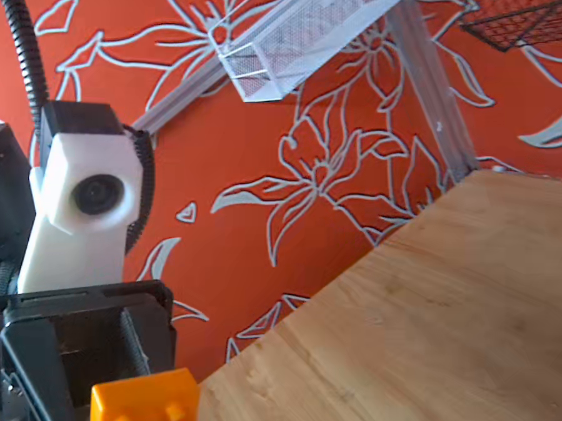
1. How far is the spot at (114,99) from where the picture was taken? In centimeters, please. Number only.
66.8
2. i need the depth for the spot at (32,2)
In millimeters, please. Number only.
587
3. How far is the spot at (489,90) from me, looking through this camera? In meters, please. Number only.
0.853
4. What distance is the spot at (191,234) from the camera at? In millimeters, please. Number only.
766
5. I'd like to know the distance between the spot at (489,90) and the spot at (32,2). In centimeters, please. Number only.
75.4
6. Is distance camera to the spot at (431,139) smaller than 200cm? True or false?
True
